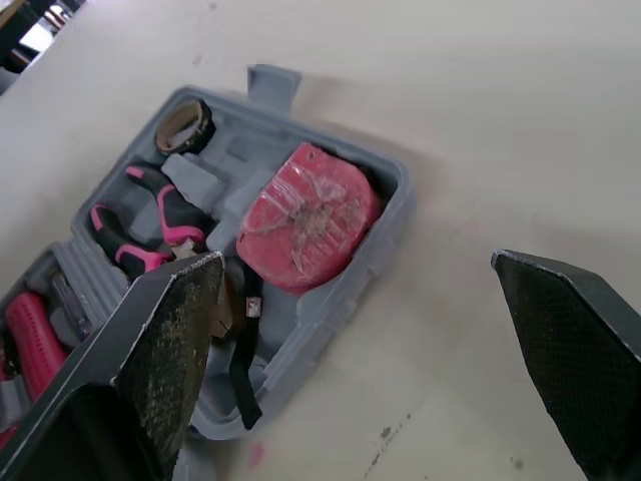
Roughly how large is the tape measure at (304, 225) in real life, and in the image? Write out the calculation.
Actual span ~ 5.7 cm
Edges: (269, 281), (347, 161)
Span in pixels = sqrt((347 - 269)**2 + (281 - 161)**2) = 143 px
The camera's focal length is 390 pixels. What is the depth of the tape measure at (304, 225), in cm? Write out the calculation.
Distance = focal length * actual span / span in pixels = 390 * 5.7 / 143 = 15.5 cm
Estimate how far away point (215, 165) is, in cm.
21.4
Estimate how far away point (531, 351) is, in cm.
8.5
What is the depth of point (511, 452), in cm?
10.4
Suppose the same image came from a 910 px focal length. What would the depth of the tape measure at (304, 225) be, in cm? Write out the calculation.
Distance = focal length * actual span / span in pixels = 910 * 5.7 / 143 = 36.3 cm
